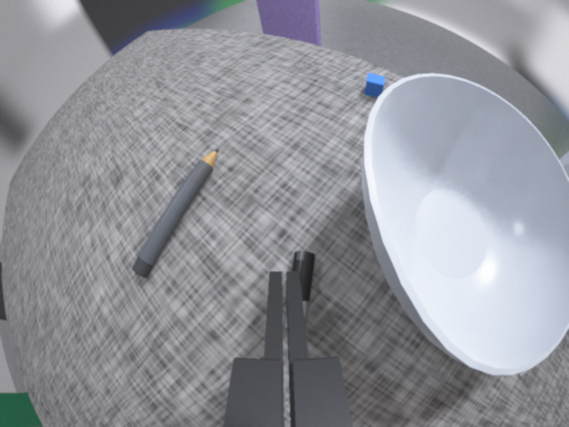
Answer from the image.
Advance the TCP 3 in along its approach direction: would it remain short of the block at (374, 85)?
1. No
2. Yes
2.

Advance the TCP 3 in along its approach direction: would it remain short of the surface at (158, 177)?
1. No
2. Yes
2.

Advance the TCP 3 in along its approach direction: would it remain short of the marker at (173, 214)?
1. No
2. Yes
1.

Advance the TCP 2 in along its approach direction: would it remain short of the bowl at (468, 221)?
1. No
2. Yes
1.

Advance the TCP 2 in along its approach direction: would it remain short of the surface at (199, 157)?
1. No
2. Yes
2.

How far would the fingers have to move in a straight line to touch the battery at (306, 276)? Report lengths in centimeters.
1.5 cm.

